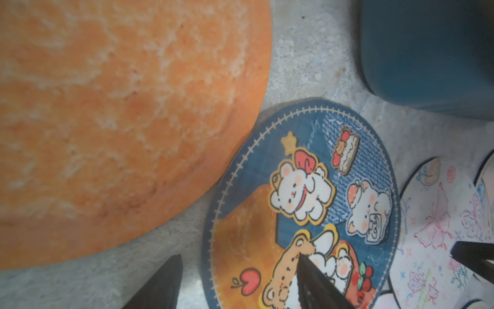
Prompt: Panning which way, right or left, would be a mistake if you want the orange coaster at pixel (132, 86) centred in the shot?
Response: Right.

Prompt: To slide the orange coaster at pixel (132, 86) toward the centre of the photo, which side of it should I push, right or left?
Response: Left.

